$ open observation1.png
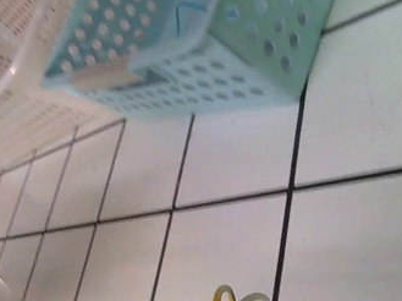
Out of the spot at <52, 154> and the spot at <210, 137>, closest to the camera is the spot at <210, 137>.
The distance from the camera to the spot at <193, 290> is 27.7 centimeters.
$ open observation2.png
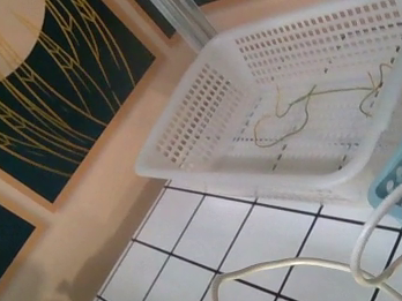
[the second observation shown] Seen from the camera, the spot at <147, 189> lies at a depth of 78.6 centimeters.
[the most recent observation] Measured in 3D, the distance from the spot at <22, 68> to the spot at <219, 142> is 30.9 centimeters.
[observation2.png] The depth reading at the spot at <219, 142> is 69.8 centimeters.
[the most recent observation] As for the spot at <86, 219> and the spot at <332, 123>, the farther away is the spot at <86, 219>.
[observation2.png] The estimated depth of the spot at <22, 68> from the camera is 67.8 centimeters.
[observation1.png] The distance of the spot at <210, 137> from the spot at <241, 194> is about 6.1 centimeters.
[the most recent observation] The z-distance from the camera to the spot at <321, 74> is 64.4 centimeters.
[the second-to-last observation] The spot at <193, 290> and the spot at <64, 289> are 16.2 centimeters apart.
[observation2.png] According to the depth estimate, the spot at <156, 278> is 61.3 centimeters from the camera.
